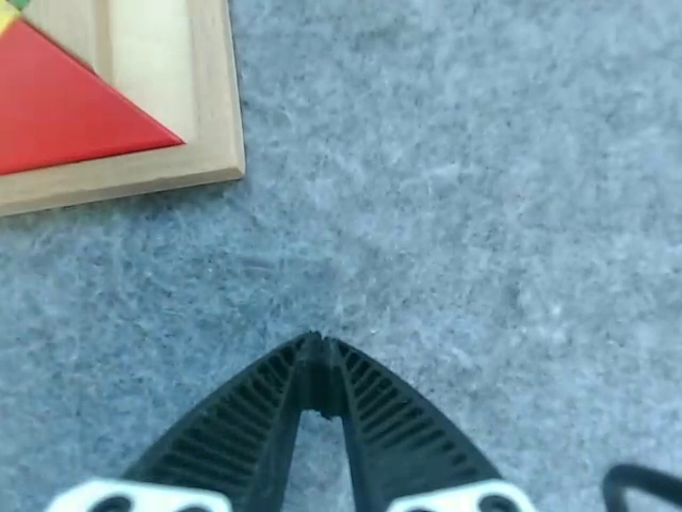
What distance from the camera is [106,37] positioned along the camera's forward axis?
0.147m

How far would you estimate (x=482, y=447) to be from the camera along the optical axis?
0.417ft

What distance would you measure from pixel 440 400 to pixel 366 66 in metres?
0.098

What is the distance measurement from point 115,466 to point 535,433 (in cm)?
11.4

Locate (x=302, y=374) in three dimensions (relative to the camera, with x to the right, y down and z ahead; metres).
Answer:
(-0.012, 0.027, 0.111)

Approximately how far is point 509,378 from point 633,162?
6.8 centimetres

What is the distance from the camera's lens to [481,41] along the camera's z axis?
14.1 cm

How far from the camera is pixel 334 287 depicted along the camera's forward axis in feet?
0.443

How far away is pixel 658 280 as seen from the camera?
0.422 ft

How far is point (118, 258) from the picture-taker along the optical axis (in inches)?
5.58

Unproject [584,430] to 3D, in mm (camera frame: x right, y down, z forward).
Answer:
(60, 45, 125)

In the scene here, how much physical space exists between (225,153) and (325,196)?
0.100ft

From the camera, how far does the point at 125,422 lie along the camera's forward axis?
0.135 metres

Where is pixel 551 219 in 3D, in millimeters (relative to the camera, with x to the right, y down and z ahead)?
(55, -10, 133)

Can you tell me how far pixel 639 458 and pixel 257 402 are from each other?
0.325ft

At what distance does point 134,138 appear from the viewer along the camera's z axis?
0.447ft

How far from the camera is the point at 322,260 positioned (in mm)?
136

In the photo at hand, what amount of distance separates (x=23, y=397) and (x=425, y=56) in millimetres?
152
